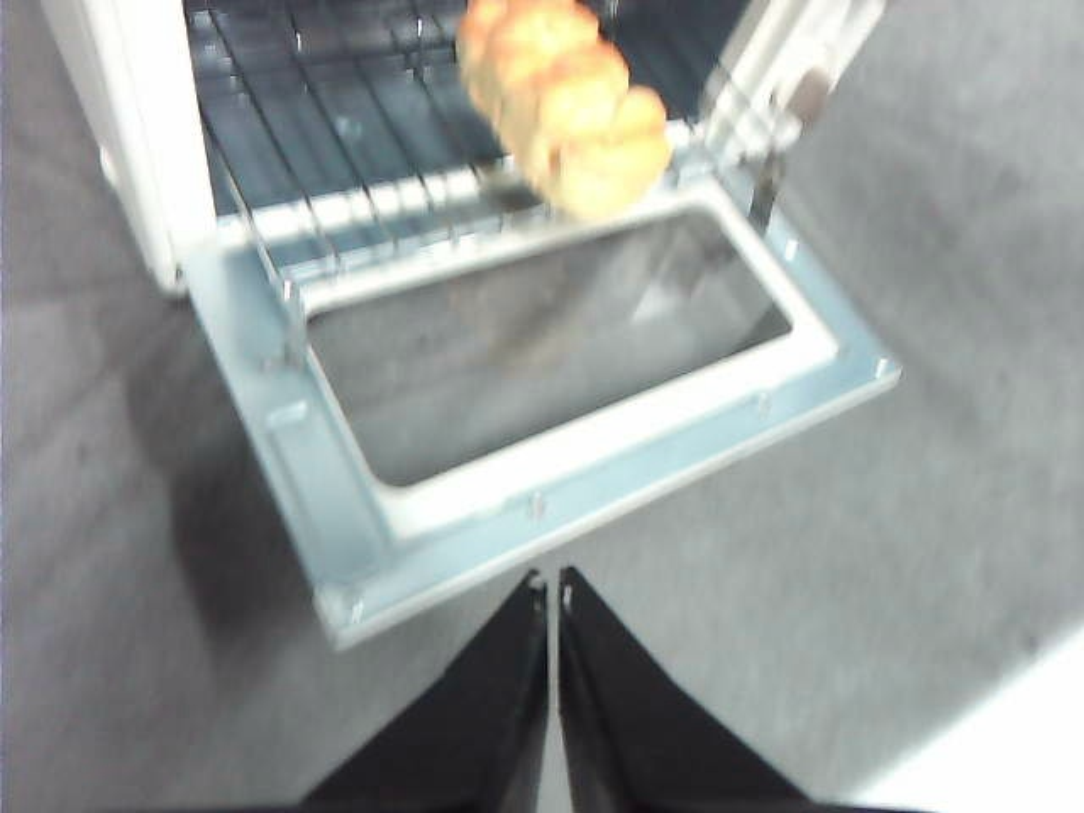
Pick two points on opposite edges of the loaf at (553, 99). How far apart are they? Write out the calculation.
Real span ≈ 5.8 cm
Edges: (500, 137), (620, 54)
Span in pixels = √((620 - 500)² + (137 - 54)²) = 146 px
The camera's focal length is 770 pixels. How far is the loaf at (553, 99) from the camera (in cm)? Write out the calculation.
Distance from the camera = focal length × real span / span in pixels = 770 × 5.8 / 146 = 30.6 cm
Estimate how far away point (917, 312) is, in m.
0.471
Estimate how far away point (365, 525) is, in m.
0.276
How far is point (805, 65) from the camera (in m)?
0.398
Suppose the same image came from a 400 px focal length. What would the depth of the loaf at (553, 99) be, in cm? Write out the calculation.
Distance from the camera = focal length × real span / span in pixels = 400 × 5.8 / 146 = 15.9 cm
